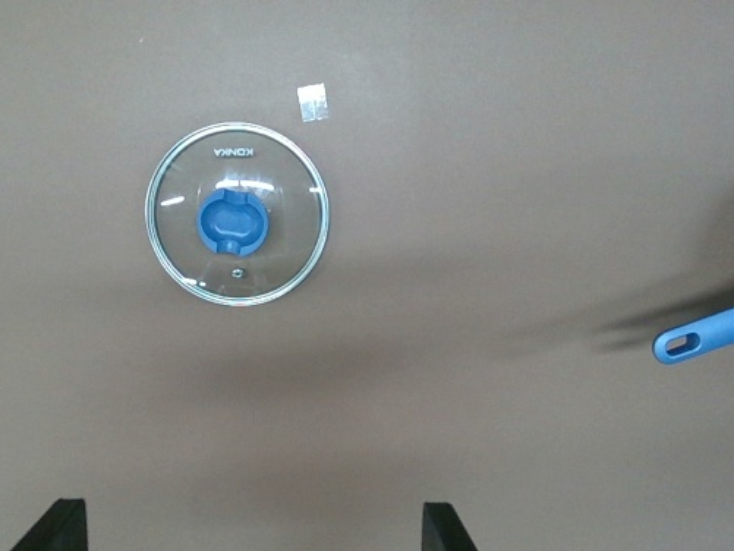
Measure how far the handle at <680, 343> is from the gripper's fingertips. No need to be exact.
roughly 18 inches

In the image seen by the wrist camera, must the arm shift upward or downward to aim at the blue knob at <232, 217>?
Looks like up.

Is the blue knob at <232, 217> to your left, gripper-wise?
Yes

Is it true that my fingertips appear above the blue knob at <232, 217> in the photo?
No.

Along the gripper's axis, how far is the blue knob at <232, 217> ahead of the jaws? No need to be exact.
That'd be 13 inches.

